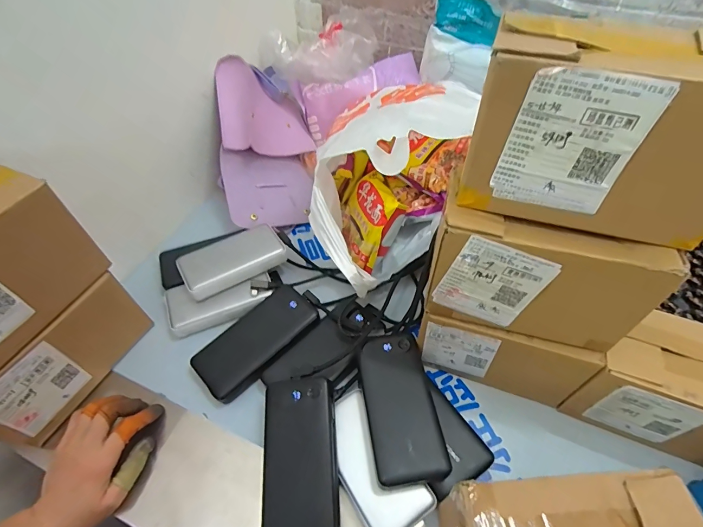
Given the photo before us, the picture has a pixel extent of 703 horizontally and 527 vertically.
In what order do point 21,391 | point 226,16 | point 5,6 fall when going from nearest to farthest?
point 5,6 < point 21,391 < point 226,16

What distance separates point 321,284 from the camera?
54.1cm

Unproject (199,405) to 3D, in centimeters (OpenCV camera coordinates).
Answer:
(-17.9, 16.9, 44.1)

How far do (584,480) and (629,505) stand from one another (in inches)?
1.33

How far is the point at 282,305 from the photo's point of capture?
0.492 m

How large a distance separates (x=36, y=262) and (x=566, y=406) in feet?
1.862

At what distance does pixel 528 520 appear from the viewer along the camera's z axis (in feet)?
0.898

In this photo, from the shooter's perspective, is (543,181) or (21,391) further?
(21,391)

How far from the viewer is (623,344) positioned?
35.7 cm

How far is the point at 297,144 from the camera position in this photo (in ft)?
2.322

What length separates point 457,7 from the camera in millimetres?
597

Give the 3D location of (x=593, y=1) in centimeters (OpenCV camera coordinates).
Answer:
(36.2, -39.0, 55.8)

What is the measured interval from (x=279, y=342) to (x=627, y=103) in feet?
1.321

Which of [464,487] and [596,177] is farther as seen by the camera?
[464,487]

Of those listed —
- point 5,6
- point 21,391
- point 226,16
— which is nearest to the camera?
point 5,6

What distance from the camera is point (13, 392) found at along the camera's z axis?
367 millimetres

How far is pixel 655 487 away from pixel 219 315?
0.477 metres

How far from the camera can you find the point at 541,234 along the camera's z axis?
0.970 feet

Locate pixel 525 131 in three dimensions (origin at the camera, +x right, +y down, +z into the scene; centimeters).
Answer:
(11.8, -8.9, 25.2)

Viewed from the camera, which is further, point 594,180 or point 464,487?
point 464,487

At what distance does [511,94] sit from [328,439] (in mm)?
342

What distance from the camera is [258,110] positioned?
64.1cm

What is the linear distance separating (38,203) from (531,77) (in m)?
0.407
